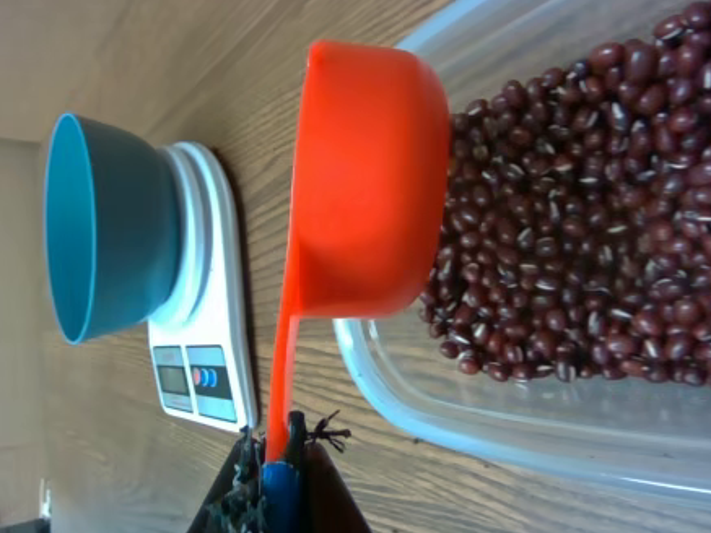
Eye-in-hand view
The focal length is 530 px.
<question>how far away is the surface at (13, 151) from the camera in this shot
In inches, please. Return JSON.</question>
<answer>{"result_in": 39.1}</answer>
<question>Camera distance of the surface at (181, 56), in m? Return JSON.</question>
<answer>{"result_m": 0.454}</answer>
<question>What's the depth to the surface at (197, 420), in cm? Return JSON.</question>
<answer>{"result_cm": 40.2}</answer>
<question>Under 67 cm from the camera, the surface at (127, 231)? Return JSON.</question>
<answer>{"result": true}</answer>
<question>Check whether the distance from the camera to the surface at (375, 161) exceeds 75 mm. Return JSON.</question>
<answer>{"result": true}</answer>
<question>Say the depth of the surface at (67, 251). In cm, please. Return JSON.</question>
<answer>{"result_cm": 42.7}</answer>
